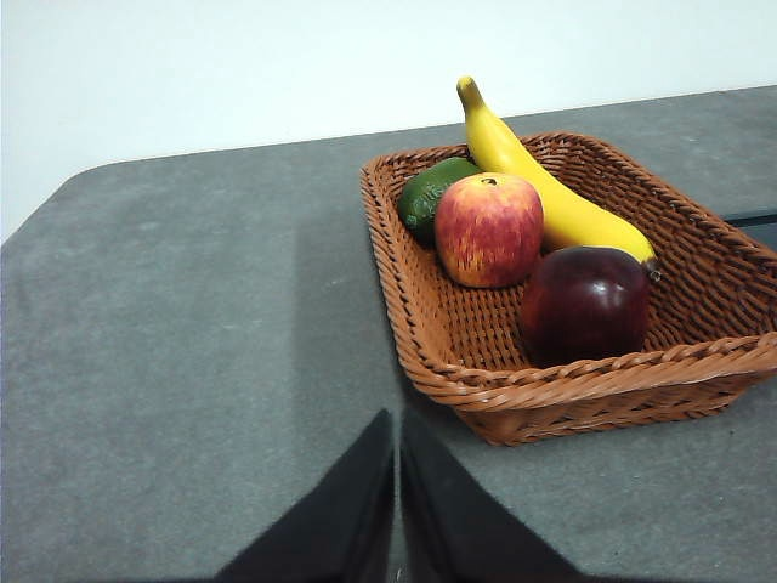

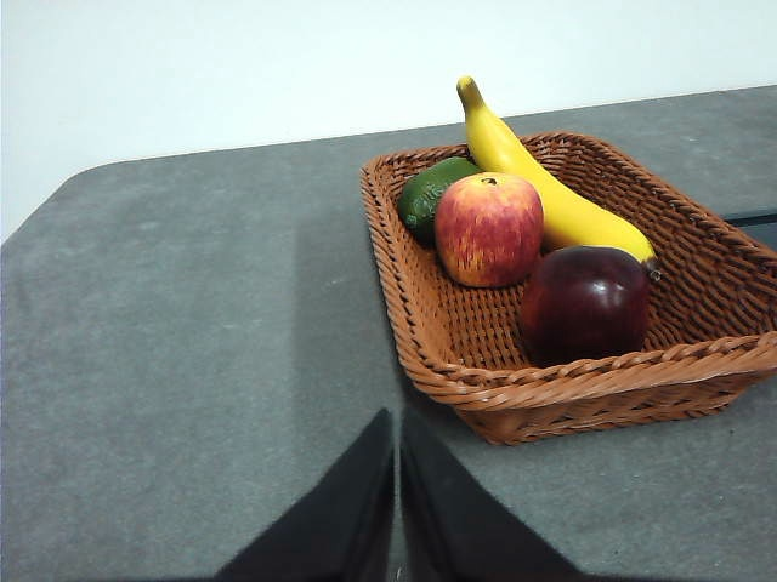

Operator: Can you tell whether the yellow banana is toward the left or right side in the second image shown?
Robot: right
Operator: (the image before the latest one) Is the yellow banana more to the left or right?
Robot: right
